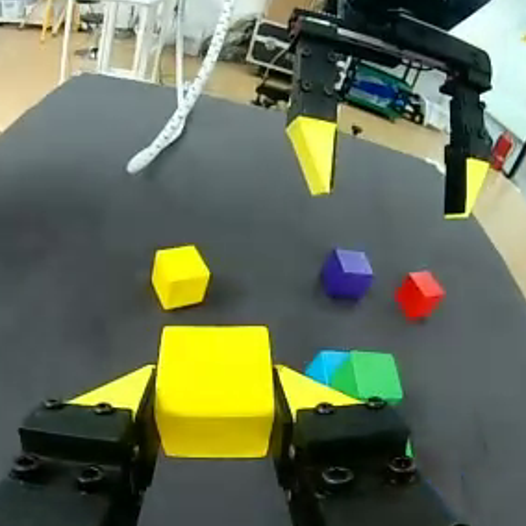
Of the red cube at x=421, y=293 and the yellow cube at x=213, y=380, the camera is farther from the red cube.
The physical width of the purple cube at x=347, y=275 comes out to 4.1 centimeters.
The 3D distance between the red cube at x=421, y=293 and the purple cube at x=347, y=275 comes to 7.5 centimeters.
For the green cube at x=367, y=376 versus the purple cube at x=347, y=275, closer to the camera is the green cube.
